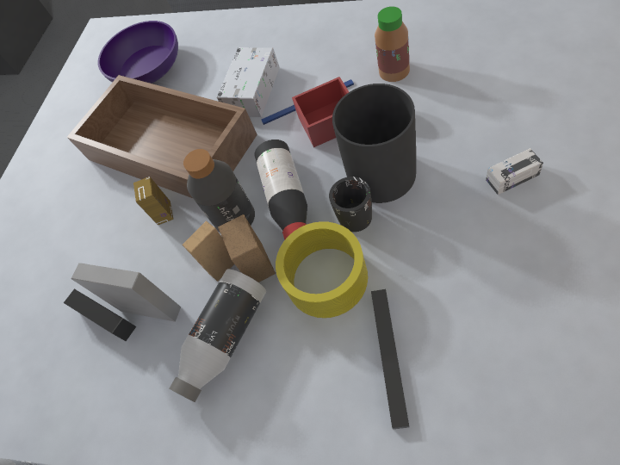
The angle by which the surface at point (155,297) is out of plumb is 0°.
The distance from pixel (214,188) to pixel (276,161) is 10 cm.
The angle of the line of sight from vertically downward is 32°.
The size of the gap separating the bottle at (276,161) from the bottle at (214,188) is 2 cm.
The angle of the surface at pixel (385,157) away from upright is 0°.
